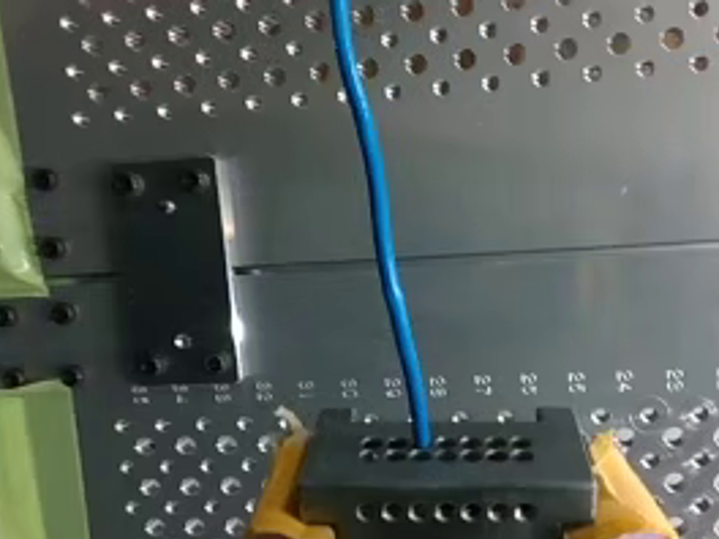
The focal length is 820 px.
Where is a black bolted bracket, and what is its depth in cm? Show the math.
Location: (164, 202)
Edges: (159, 163), (186, 381)
Size in pixels = sqrt((186 - 159)**2 + (381 - 163)**2) = 220 px
Actual size ~ 9.7 cm
Distance from the camera = focal length * actual size / size in pixels = 820 * 9.7 / 220 = 36.2 cm
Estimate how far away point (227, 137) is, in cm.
35.2
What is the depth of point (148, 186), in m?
0.358
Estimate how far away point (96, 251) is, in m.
0.371
